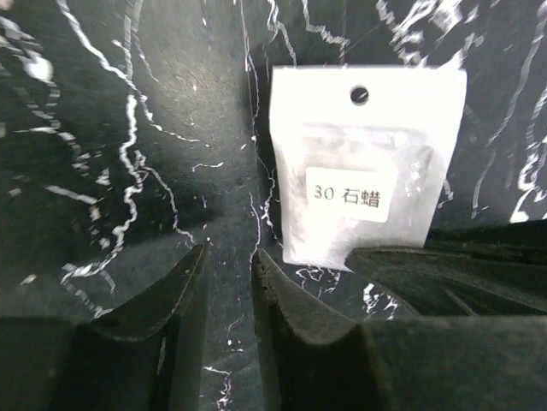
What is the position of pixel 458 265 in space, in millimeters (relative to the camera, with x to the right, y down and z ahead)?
(63, 21, 134)

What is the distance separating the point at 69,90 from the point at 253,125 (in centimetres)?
6.9

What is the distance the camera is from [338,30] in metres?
0.146

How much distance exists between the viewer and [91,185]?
0.130 m

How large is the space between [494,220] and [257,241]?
199 mm

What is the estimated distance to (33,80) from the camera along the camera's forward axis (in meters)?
0.105

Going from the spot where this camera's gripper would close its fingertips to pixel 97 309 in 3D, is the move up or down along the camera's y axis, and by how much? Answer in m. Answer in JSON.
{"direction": "down", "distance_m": 0.028}

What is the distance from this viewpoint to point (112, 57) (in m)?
0.113

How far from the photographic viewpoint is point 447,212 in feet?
0.825

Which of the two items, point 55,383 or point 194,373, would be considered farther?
point 194,373

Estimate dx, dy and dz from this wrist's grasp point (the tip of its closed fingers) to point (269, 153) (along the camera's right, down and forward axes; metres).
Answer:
(0.016, -0.042, 0.013)

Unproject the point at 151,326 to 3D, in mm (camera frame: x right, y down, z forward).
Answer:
(-23, 23, 68)

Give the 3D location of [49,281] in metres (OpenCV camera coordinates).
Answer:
(-0.091, 0.031, 0.141)

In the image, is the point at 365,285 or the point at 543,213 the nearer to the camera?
the point at 365,285

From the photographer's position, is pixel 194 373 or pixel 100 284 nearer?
pixel 194 373

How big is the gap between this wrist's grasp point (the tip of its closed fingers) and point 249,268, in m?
0.046

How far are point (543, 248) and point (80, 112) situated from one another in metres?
0.155

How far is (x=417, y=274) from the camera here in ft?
0.493

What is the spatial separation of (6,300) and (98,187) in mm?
62

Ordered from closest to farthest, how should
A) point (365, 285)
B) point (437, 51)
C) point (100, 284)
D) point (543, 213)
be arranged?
point (100, 284) < point (437, 51) < point (365, 285) < point (543, 213)

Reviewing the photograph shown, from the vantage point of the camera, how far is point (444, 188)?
0.235 m

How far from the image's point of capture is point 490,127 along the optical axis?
22.4 centimetres

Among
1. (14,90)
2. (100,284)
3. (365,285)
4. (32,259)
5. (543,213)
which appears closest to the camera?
(14,90)

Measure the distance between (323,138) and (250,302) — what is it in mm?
107

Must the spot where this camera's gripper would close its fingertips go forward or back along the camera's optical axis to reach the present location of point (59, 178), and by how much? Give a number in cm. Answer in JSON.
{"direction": "back", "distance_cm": 2.5}

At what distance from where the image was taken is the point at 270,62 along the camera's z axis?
0.458 ft

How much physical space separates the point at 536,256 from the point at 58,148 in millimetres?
160
